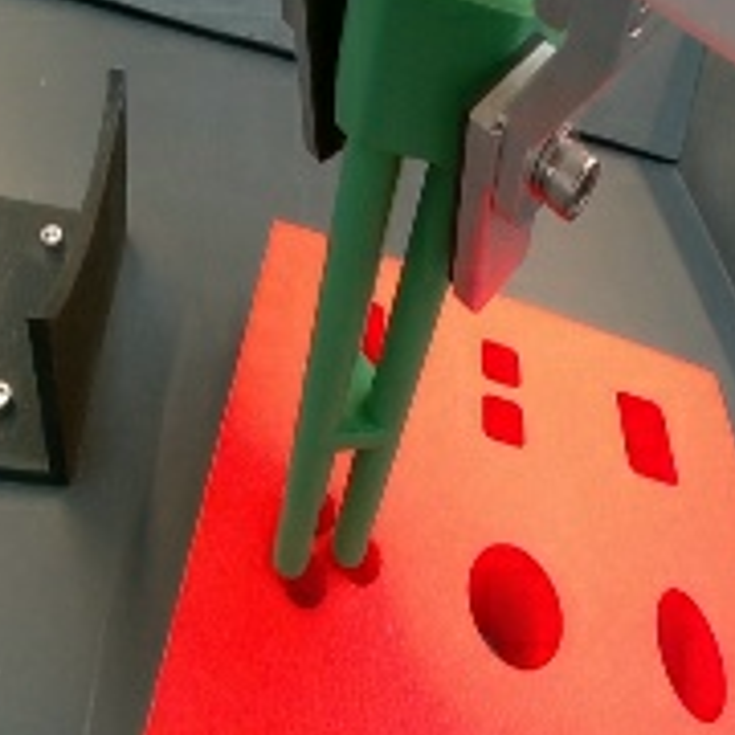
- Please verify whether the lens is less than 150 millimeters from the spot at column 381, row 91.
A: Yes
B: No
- A
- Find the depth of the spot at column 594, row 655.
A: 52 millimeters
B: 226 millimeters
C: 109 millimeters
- B
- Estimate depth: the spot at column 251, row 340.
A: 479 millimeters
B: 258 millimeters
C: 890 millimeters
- B
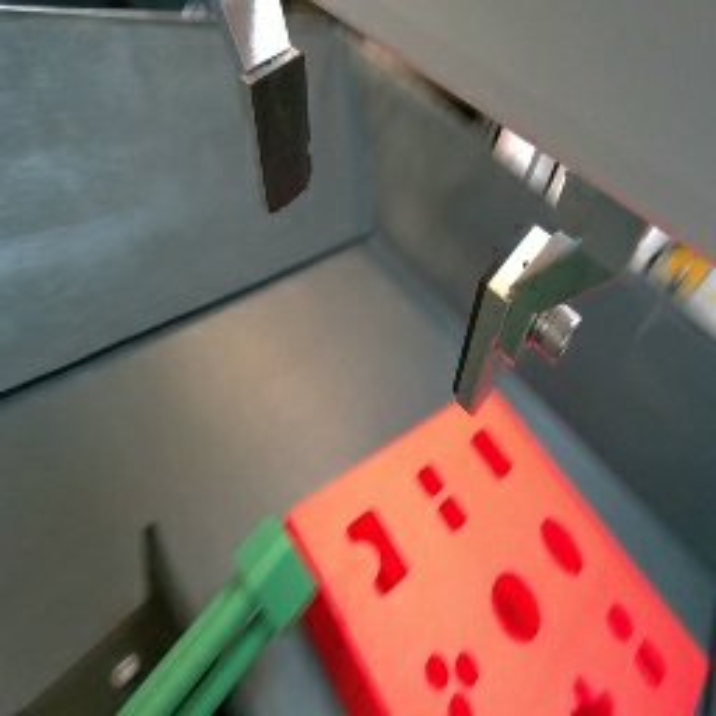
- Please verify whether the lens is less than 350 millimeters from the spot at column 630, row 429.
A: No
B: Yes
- A
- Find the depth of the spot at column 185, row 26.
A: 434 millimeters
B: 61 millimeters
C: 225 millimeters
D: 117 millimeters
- A
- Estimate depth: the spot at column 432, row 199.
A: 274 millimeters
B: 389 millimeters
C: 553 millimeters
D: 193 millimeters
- C
